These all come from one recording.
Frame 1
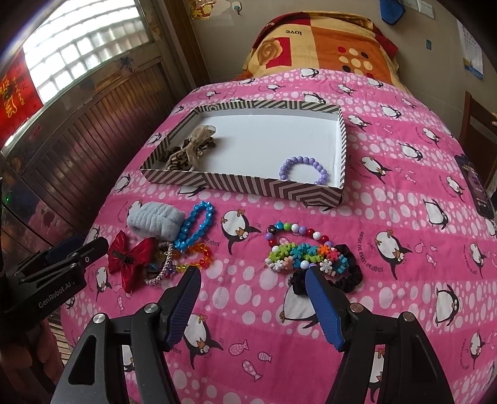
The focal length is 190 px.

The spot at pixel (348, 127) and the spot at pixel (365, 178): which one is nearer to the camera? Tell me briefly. The spot at pixel (365, 178), I think.
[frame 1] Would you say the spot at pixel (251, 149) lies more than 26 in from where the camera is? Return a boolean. False
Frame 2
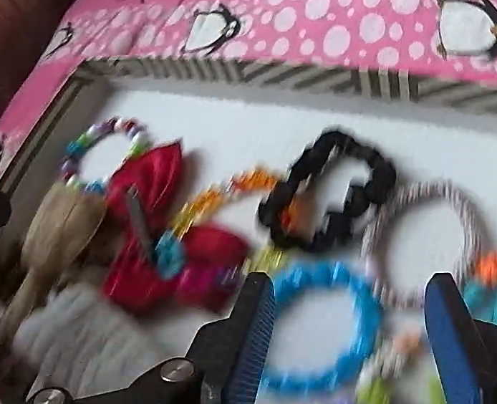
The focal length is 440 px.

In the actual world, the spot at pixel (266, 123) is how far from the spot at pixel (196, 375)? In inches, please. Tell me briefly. ~7.5 in
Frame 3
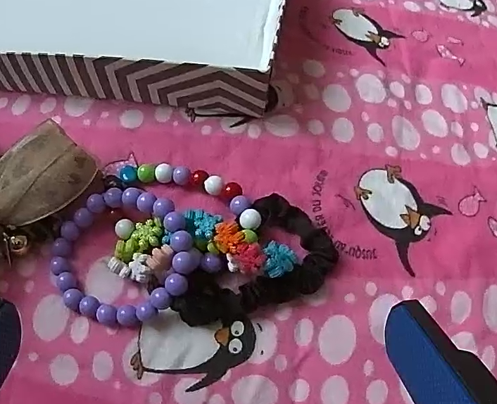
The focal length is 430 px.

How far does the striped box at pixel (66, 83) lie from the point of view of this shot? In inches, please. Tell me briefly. Around 8.8 in.
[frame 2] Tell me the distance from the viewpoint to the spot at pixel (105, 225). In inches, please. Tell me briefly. Somewhere near 9.8 in.
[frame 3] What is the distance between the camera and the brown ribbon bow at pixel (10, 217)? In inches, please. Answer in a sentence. That's 6.8 in.
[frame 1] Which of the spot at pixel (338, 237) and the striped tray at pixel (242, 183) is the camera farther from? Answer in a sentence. The striped tray at pixel (242, 183) lies farther out.
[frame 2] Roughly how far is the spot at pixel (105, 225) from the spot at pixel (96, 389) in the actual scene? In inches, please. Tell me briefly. Somewhere around 4.0 in.
